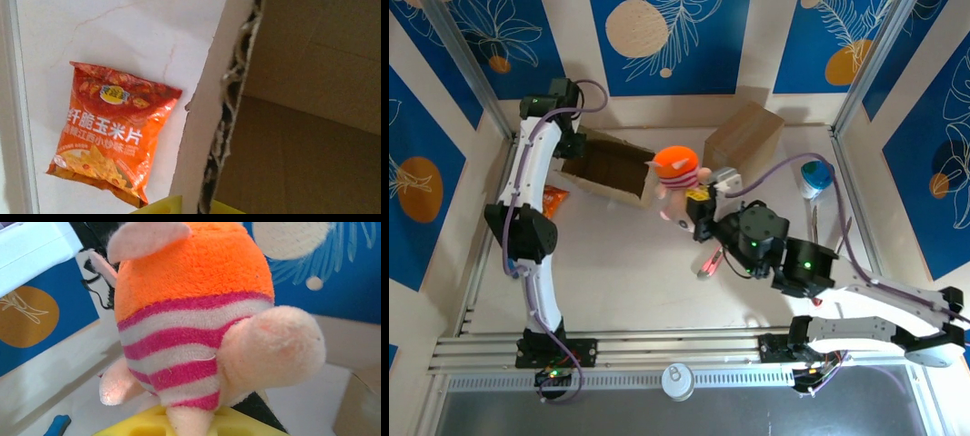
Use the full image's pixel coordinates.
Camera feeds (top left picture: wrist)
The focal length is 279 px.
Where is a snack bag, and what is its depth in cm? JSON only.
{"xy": [113, 133], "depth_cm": 28.8}
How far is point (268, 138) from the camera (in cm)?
21.2
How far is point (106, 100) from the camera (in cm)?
29.6
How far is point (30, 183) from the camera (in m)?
0.379
